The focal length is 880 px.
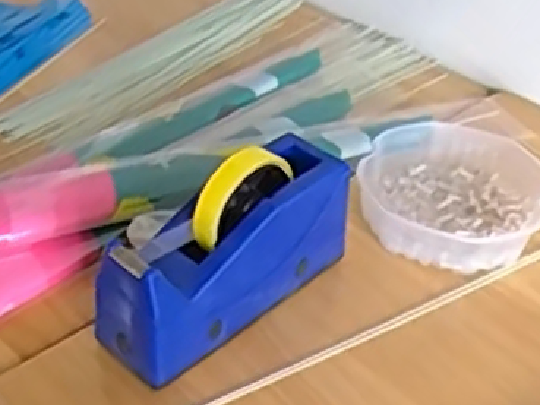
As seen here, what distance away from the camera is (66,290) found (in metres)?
0.687

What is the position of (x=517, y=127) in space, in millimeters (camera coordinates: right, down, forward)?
(247, -75, 892)

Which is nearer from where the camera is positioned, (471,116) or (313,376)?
(313,376)

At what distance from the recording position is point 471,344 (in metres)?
0.665

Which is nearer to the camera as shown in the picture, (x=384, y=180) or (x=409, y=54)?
(x=384, y=180)

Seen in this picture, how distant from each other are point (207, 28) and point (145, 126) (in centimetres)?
24.9

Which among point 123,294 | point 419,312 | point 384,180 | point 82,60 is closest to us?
point 123,294

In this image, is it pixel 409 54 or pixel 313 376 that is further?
pixel 409 54

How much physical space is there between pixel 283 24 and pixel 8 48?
0.332m

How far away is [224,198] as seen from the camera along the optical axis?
0.607 m

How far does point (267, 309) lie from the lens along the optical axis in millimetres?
671

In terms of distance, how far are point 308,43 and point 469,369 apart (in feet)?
1.597

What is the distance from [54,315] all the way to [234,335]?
5.46 inches

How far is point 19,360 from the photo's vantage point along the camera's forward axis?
2.052 ft

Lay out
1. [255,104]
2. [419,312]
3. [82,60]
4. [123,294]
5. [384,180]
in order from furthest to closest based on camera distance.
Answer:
1. [82,60]
2. [255,104]
3. [384,180]
4. [419,312]
5. [123,294]

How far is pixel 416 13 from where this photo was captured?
100.9 centimetres

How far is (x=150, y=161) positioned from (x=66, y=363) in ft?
0.693

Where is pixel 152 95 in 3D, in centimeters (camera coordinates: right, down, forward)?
(-12.6, -11.5, 93.9)

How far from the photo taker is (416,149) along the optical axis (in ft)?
2.655

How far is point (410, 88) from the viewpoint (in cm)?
96.4

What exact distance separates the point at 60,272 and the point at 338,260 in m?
0.224

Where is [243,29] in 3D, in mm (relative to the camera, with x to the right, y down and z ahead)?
(-32, -211, 1064)

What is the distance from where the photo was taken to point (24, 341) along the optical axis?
0.637 meters
